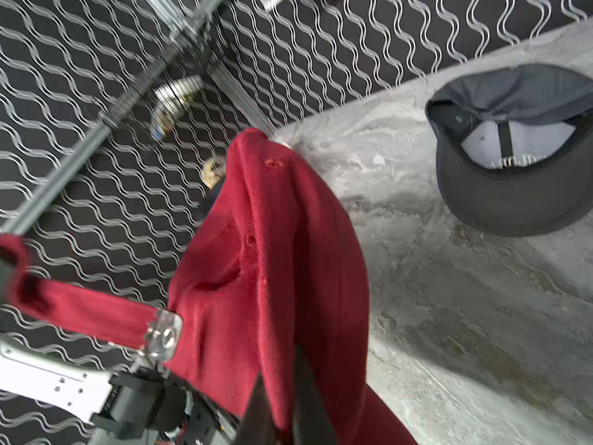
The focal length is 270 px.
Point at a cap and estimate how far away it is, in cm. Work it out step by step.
Pixel: (523, 122)
Edges: (516, 66), (544, 233)
Size in the image = sqrt((544 - 516)^2 + (233 - 66)^2) = 169 px
True size: about 22.7 cm
Depth = focal length * true size / size in the image = 270 * 22.7 / 169 = 36.3 cm
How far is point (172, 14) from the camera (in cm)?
75.9
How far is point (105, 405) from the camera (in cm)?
39.6
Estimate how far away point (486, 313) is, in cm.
29.6
